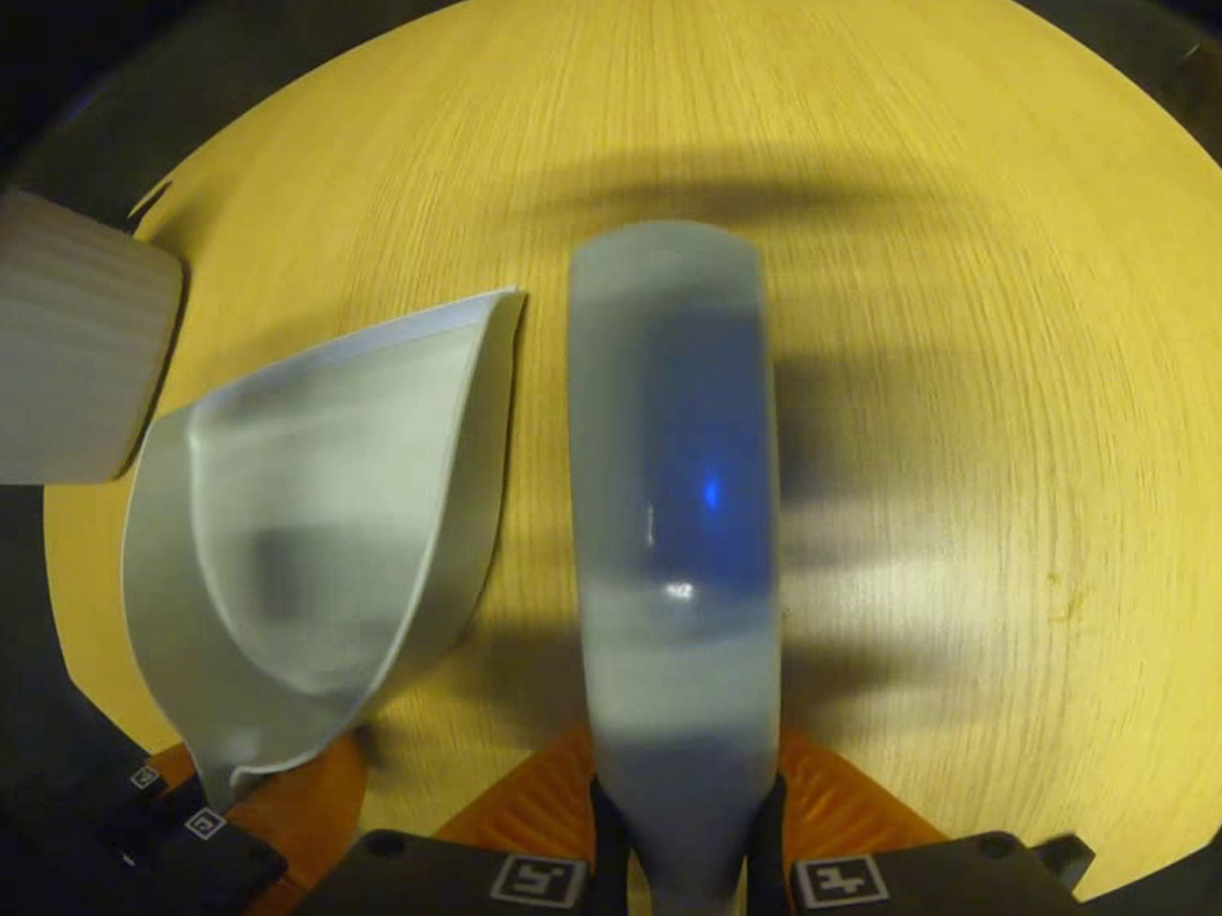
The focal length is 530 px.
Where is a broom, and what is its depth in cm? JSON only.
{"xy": [671, 517], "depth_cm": 8.4}
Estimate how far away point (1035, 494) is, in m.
0.120
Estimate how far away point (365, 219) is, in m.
0.150
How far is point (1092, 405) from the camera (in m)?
0.115
